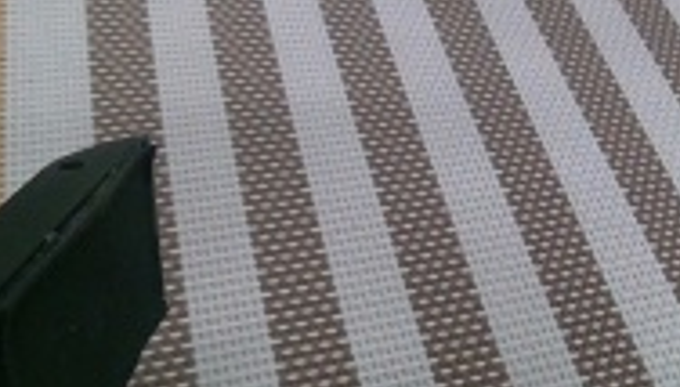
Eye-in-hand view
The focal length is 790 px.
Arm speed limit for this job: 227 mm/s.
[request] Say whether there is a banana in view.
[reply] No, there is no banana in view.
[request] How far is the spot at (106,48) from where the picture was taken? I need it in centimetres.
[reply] 14.9 cm
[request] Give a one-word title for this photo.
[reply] Stripes
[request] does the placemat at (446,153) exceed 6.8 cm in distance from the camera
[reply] Yes
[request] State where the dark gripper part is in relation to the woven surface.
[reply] Above the woven surface
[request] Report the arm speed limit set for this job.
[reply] 227 mm/s
